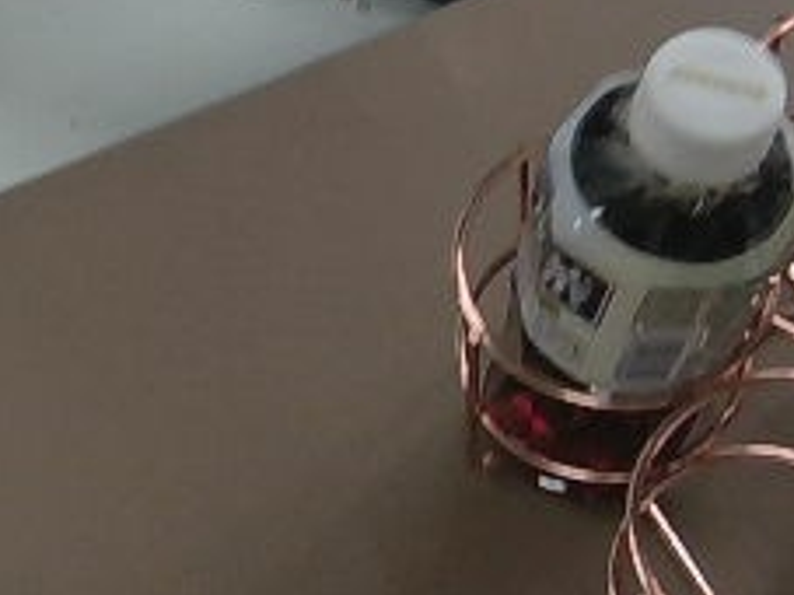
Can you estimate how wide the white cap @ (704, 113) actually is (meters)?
0.032 meters
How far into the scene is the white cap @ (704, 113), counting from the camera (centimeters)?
36.9 centimeters
